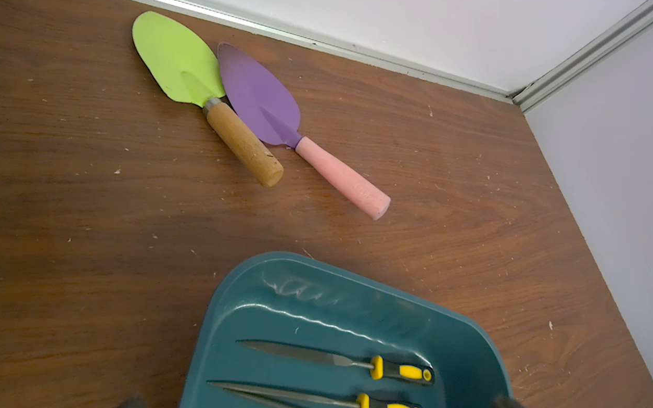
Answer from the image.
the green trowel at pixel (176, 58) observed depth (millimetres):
312
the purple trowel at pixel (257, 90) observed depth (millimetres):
345
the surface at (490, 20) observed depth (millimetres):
513
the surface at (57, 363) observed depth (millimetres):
193
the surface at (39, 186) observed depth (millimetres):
223
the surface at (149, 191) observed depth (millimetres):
259
